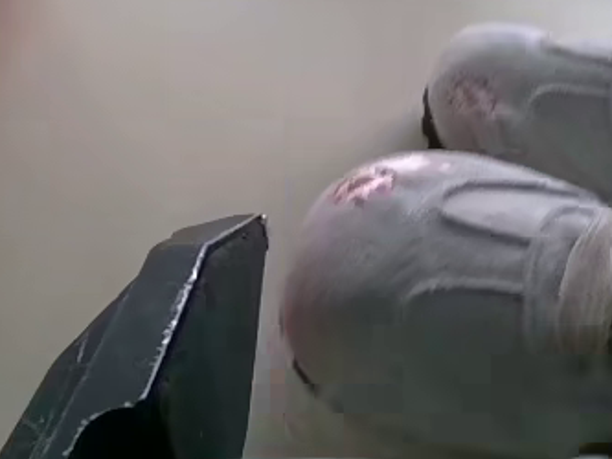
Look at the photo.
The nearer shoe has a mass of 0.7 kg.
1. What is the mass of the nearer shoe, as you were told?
0.7 kg
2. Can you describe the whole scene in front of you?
Two greyish shoes with scuffed, pinkish worn patches on their toes come in from the right side of the view. A black, scratched gripper finger reaches up from the lower left. The surface behind them is plain and beige.
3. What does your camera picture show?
It shows two worn grey shoes on a plain pale surface, with a dark gripper finger at the lower left.
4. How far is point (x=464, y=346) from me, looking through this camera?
12.2 cm
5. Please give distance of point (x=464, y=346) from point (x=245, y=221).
4.3 cm
